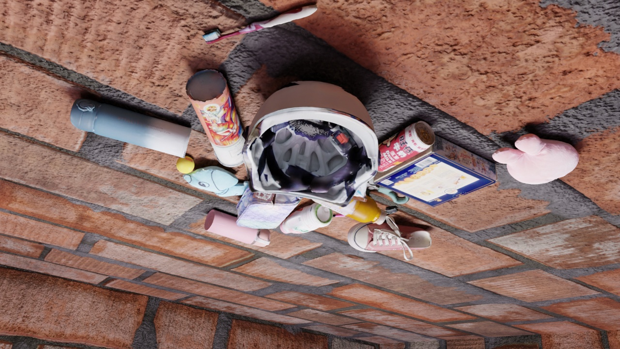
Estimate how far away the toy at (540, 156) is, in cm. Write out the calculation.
Edge pixels: (495, 151), (572, 170)
True size parallel to the image plane: about 14.9 cm
Size in the image = sqrt((572 - 495)^2 + (170 - 151)^2) = 79 px
Focal length: about 440 px
Distance from the camera = focal length * true size / size in the image = 440 * 14.9 / 79 = 83.0 cm
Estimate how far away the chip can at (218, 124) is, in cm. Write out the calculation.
Edge pixels: (199, 71), (242, 164)
True size parallel to the image plane: about 19.0 cm
Size in the image = sqrt((242 - 199)^2 + (164 - 71)^2) = 102 px
Distance from the camera = focal length * true size / size in the image = 440 * 19.0 / 102 = 82.0 cm
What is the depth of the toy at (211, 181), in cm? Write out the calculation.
Edge pixels: (184, 174), (242, 194)
True size parallel to the image plane: about 14.8 cm
Size in the image = sqrt((242 - 184)^2 + (194 - 174)^2) = 61 px
Distance from the camera = focal length * true size / size in the image = 440 * 14.8 / 61 = 106.8 cm
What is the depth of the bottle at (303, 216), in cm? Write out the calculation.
Edge pixels: (279, 228), (332, 210)
True size parallel to the image plane: about 15.2 cm
Size in the image = sqrt((332 - 279)^2 + (228 - 210)^2) = 56 px
Distance from the camera = focal length * true size / size in the image = 440 * 15.2 / 56 = 119.4 cm
